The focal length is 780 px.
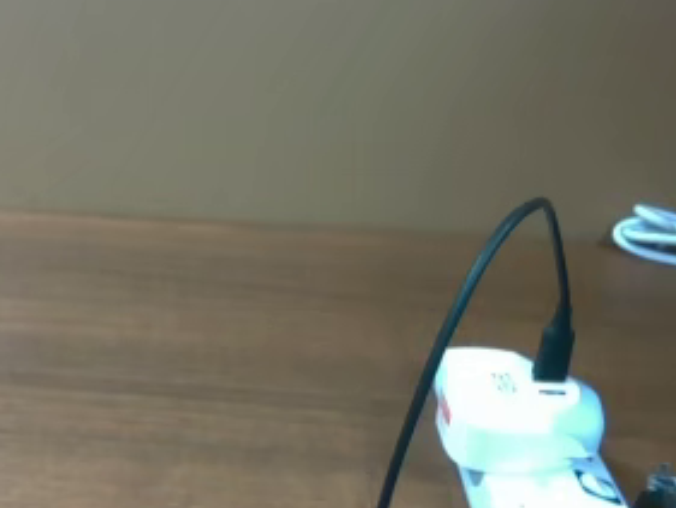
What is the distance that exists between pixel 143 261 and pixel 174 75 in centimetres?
14.4

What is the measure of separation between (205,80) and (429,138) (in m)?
0.182

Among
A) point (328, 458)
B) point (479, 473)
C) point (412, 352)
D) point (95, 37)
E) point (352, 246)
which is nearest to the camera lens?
point (479, 473)

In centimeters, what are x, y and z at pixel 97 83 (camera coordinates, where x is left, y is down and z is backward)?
(18.4, -13.1, -57.8)

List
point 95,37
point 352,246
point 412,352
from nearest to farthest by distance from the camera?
1. point 412,352
2. point 95,37
3. point 352,246

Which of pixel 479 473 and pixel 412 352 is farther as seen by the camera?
pixel 412 352

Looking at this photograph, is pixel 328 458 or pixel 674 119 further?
pixel 674 119

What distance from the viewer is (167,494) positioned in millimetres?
354

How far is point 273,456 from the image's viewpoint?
389mm

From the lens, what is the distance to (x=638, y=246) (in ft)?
2.199

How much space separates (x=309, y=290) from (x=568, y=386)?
22.0cm

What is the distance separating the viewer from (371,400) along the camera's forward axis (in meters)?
0.441

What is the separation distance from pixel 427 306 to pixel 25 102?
33.9 centimetres

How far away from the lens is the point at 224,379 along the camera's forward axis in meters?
0.440

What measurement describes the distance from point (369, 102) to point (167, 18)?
16.7 cm

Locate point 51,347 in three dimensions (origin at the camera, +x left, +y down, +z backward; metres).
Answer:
(0.170, 0.056, -0.448)

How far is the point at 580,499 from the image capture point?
352mm

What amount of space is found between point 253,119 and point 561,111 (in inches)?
9.49

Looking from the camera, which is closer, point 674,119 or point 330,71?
point 330,71

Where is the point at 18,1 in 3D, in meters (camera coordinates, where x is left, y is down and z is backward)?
(0.234, -0.185, -0.543)

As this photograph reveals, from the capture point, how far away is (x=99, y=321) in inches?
18.87

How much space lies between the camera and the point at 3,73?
0.565m

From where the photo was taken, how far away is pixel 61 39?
559 mm
